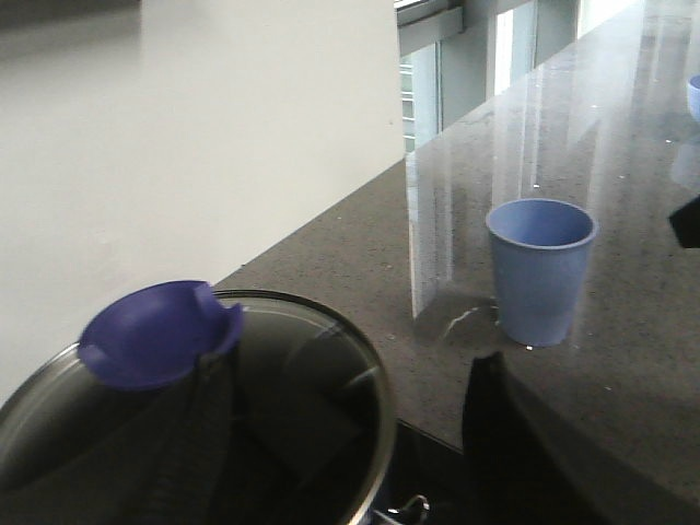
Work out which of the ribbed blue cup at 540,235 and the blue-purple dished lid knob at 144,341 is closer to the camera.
the blue-purple dished lid knob

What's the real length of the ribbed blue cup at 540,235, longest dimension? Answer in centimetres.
12.0 centimetres

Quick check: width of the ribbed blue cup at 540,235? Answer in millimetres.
70 millimetres

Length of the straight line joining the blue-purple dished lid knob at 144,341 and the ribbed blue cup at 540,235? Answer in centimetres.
34.5 centimetres

